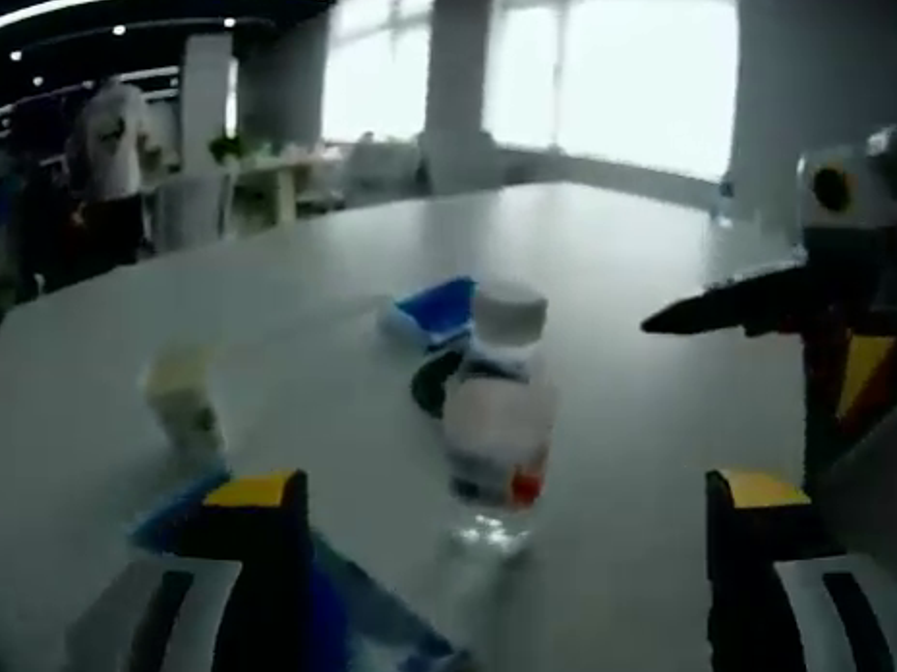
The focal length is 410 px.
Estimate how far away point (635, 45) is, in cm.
198.5
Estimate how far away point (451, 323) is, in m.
0.50
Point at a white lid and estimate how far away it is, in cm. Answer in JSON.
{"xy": [507, 308], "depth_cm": 16.6}
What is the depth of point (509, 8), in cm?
235.4
